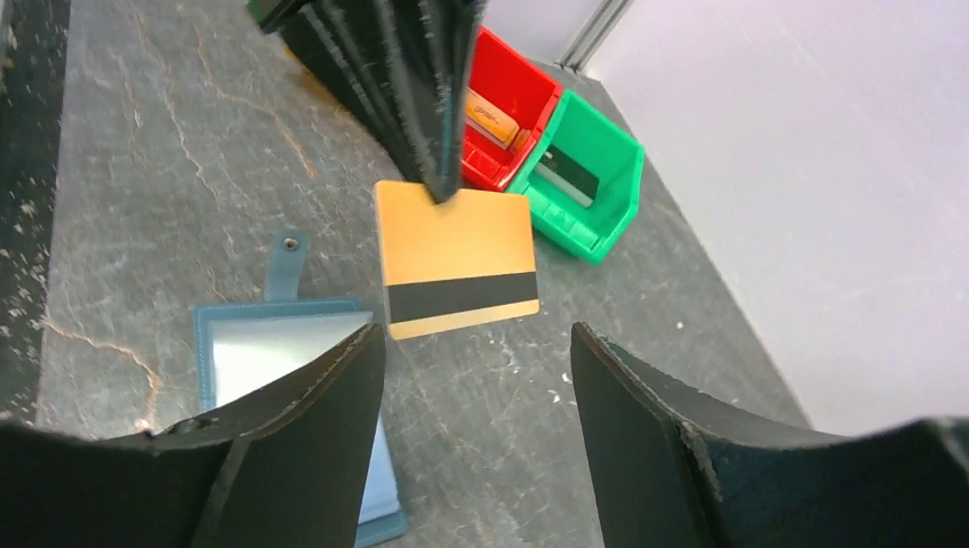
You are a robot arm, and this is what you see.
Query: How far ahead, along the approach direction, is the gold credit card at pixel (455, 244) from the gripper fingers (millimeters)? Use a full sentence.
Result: Measured along the approach axis, the fingertips are short of the gold credit card at pixel (455, 244) by 46 mm.
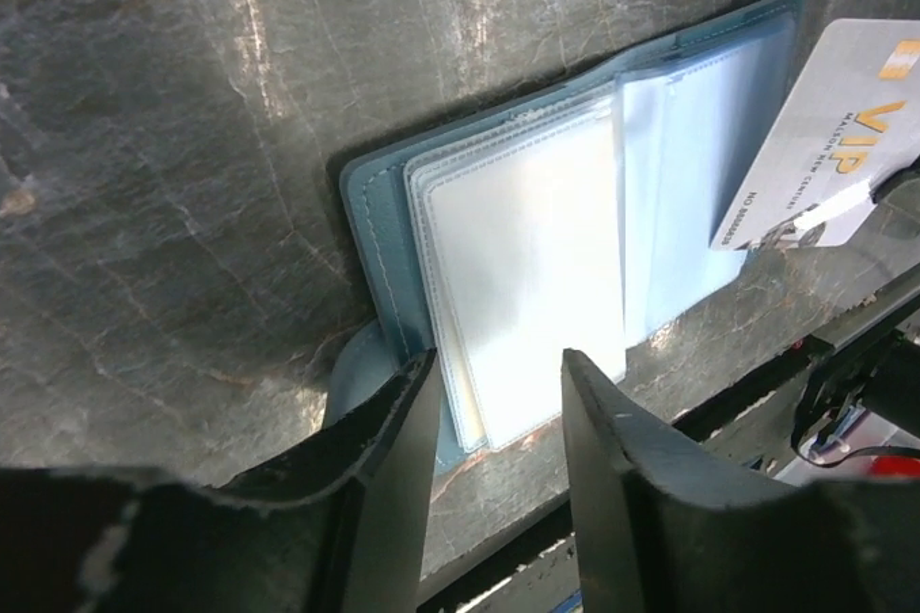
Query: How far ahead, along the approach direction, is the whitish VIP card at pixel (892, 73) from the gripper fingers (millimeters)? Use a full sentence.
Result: Measured along the approach axis, the fingertips are short of the whitish VIP card at pixel (892, 73) by 59 mm.
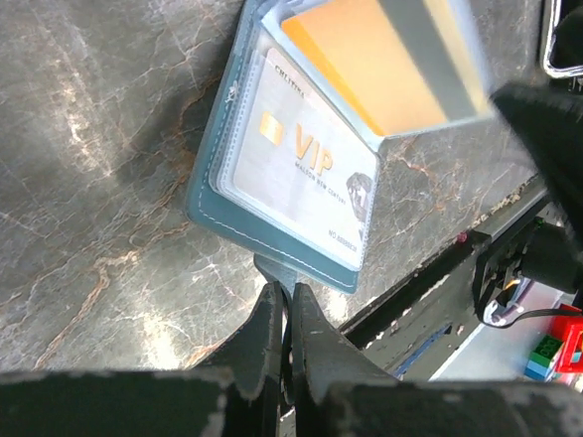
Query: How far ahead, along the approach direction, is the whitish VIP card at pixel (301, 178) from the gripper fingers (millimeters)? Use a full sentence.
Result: Measured along the approach axis, the fingertips are short of the whitish VIP card at pixel (301, 178) by 42 mm.
